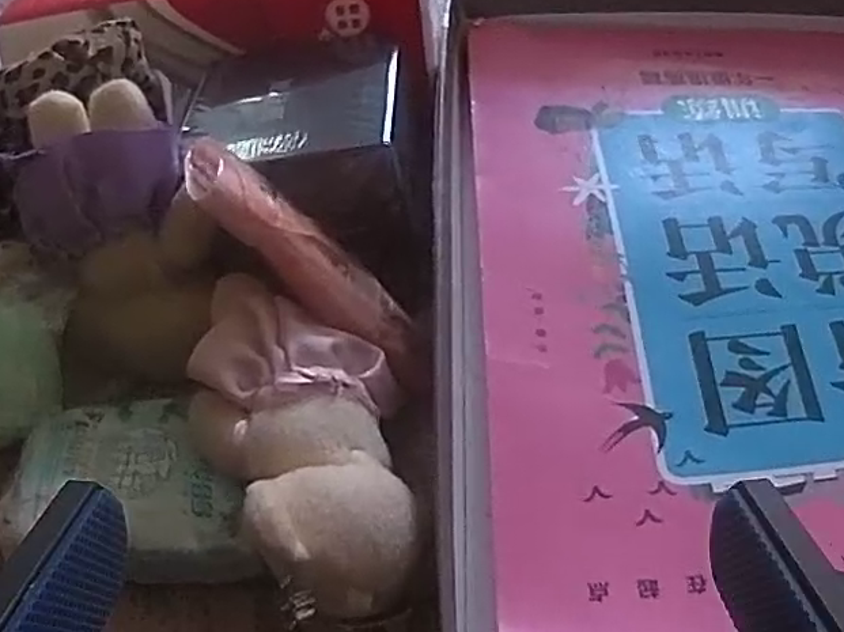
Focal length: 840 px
farther target (the red carton, the cream plush toy near (292, 397)): The red carton.
the cream plush toy near (292, 397) aperture needed: 4.4 centimeters.
the pink book observed depth: 27.3 centimeters.
